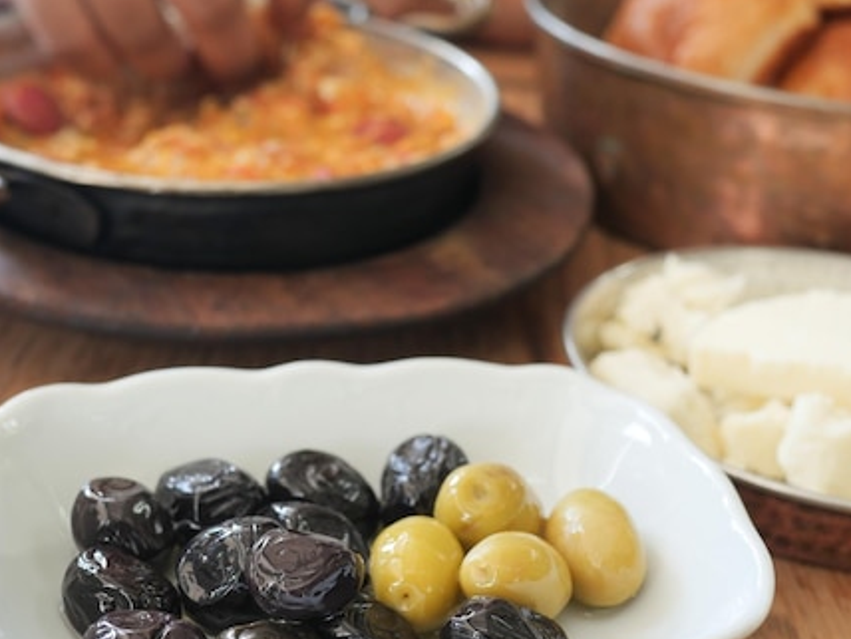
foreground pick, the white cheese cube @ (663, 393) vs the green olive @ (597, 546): green olive
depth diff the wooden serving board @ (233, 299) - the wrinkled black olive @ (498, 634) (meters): 0.12
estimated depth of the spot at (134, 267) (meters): 0.47
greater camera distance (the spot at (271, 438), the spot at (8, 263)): spot at (8, 263)
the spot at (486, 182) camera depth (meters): 0.54
